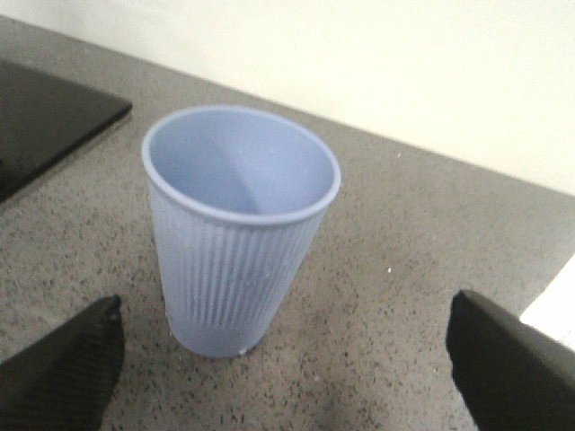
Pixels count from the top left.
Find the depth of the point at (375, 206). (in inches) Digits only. 14.5
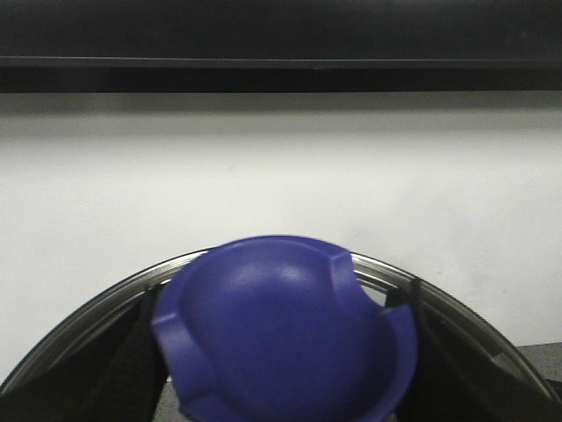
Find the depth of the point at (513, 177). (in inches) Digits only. 16.7
